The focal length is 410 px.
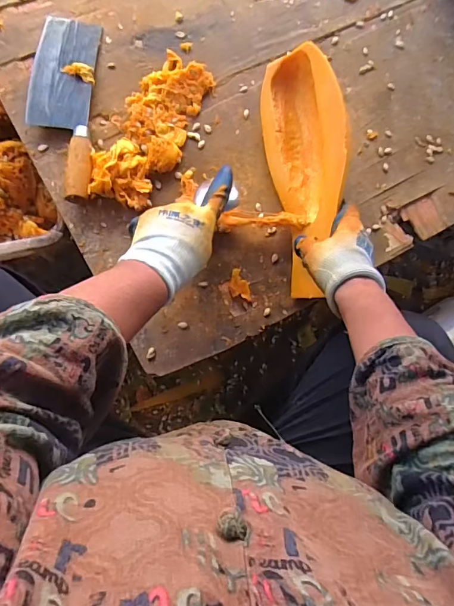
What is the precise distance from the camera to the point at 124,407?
0.81 meters

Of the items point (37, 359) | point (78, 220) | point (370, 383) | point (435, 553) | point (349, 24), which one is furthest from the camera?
point (349, 24)

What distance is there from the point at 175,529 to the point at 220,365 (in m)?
0.63

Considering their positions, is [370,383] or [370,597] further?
[370,383]

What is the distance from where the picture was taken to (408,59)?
60.2 centimetres

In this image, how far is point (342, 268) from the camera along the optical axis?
428 mm

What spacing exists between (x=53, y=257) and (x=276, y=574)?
608 mm

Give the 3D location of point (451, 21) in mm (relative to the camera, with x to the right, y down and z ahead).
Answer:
(338, -423, 616)

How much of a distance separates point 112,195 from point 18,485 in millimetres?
395

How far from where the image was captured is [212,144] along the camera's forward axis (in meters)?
0.57

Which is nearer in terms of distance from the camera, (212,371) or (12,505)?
(12,505)

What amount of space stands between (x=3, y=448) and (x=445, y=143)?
651mm

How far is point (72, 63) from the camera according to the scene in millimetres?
553

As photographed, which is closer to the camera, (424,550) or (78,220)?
(424,550)

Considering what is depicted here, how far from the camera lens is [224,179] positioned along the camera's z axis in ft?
1.60

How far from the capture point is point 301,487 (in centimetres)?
27.6

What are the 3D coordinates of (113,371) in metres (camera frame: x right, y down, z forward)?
(-0.093, 0.057, 0.336)

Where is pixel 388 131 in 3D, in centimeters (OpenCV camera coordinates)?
(23.1, -24.6, 58.7)

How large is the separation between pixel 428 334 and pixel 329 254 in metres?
0.17

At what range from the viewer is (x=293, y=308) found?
1.808 feet

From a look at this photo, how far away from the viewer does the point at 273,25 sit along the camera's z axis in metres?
0.60

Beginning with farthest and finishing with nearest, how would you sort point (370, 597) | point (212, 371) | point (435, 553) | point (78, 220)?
point (212, 371), point (78, 220), point (435, 553), point (370, 597)

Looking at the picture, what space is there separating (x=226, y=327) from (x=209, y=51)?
0.39m
